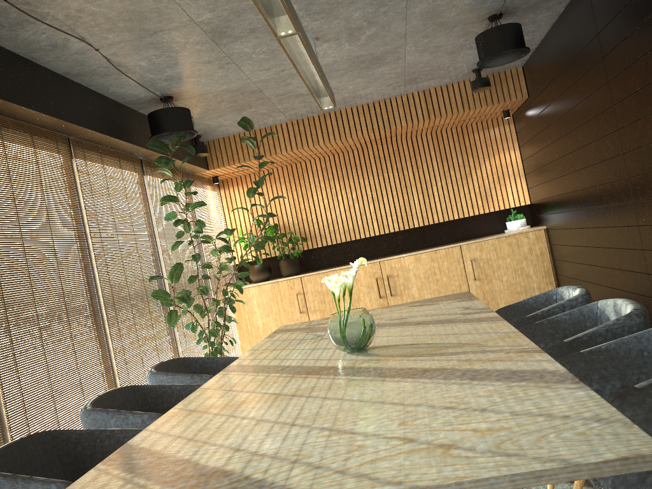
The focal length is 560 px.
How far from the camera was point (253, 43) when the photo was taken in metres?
5.03

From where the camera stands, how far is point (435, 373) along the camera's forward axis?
8.18 feet

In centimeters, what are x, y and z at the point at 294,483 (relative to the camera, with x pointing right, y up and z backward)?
(-9, -67, -159)

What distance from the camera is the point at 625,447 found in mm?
1398

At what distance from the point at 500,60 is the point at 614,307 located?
10.2ft

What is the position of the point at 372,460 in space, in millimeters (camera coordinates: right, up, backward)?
(135, -630, -1646)

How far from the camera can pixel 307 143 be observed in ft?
27.0

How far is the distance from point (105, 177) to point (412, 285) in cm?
467

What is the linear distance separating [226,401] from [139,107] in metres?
4.35

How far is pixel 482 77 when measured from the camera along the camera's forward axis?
23.9 ft

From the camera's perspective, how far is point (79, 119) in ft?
16.4

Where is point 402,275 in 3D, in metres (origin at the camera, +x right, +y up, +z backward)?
(1.15, -0.47, -8.51)

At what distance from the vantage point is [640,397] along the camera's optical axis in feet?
6.63

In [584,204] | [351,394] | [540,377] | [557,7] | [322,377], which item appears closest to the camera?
[540,377]

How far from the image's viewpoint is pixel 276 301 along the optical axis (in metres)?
8.77

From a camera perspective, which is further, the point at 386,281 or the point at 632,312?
the point at 386,281

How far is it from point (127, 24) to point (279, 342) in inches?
104

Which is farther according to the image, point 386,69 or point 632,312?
point 386,69

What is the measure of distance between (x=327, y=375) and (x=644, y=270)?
3.67m

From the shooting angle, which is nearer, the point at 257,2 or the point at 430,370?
the point at 430,370

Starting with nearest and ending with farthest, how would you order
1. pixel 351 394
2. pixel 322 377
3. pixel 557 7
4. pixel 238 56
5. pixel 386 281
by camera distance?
pixel 351 394 < pixel 322 377 < pixel 238 56 < pixel 557 7 < pixel 386 281

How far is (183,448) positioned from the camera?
214 centimetres

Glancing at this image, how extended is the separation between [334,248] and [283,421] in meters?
7.26
